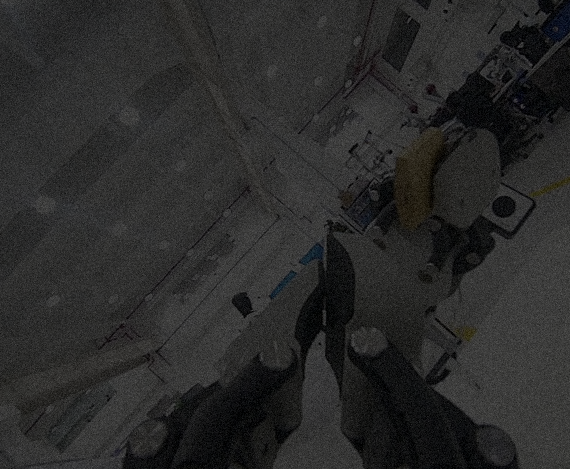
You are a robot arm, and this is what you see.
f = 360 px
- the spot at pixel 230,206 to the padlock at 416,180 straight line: 7.08 m
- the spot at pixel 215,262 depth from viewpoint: 7.01 m
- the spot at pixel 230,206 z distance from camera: 7.14 m
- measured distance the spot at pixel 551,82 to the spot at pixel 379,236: 3.99 m
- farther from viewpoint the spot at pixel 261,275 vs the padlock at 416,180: the spot at pixel 261,275
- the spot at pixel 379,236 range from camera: 0.24 m
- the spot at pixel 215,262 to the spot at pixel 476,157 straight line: 6.99 m
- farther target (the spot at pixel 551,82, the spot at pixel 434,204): the spot at pixel 551,82
